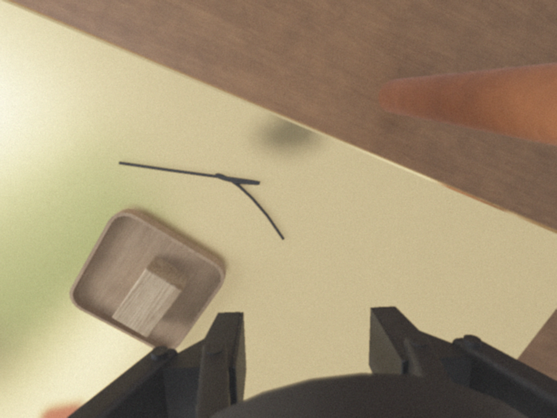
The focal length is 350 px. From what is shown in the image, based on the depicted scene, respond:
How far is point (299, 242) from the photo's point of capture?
37.5cm

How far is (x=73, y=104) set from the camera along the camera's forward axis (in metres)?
0.331

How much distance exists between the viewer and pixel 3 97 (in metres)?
0.330

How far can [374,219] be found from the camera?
36.6cm

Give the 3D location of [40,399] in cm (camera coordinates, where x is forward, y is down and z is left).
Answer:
(44.9, 24.6, 30.7)

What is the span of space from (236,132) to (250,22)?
28.24 inches

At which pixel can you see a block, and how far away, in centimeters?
(151, 296), 35.9 centimeters

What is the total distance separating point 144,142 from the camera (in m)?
0.342

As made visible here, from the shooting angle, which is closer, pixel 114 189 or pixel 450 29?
pixel 114 189

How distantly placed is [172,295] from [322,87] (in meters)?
0.782

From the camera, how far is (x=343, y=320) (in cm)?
40.7

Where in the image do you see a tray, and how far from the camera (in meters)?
(126, 264), 0.382 meters

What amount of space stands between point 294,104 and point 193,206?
0.701 meters

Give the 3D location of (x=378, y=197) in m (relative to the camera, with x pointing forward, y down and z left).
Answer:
(0.358, -0.012, -0.103)

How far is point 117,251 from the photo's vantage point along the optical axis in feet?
1.237

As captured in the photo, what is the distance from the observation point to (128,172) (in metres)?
0.352

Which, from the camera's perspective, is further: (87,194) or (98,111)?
(87,194)

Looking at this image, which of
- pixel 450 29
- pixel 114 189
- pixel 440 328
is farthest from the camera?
pixel 450 29

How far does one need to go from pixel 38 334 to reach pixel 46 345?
1.7cm
